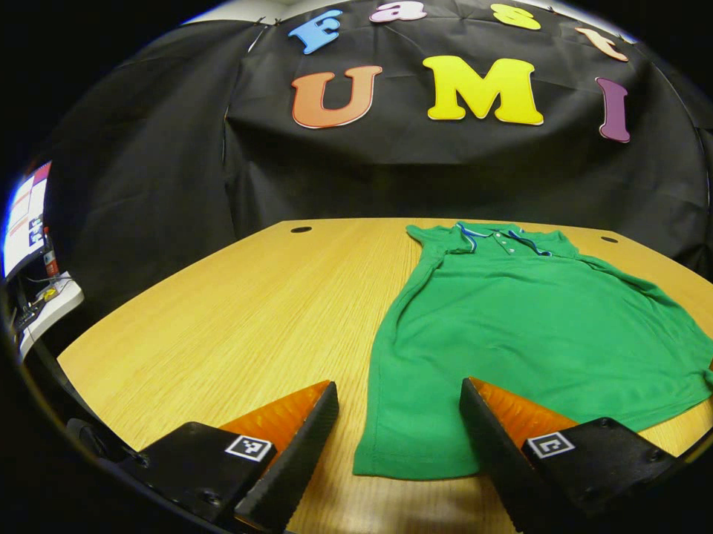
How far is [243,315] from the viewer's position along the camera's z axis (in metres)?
0.259

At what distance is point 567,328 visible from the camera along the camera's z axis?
0.161m

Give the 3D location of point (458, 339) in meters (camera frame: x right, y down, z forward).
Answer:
(0.091, 0.075, 0.192)

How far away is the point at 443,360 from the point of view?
0.570 feet

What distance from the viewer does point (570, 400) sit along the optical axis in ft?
0.306

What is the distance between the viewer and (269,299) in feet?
0.947

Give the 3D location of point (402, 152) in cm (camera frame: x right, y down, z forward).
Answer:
(12.1, -38.4, 61.4)

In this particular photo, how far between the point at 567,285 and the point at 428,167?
1.752 feet

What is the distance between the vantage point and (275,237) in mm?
557

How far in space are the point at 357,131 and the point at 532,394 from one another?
77.9 centimetres

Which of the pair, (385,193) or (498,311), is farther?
(385,193)

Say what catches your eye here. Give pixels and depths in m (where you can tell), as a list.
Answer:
- cluttered white desk (60, 302)
- green polo shirt (515, 319): 0.198 m
- wooden table (233, 311): 0.267 m

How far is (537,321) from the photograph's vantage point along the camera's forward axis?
18.6 centimetres

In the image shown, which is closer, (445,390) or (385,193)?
(445,390)

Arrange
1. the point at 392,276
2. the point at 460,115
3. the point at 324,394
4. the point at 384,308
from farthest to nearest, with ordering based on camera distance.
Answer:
the point at 460,115 > the point at 392,276 > the point at 384,308 > the point at 324,394

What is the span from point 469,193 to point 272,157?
0.650 m

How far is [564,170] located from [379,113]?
591mm

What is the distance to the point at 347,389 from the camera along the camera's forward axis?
0.527ft
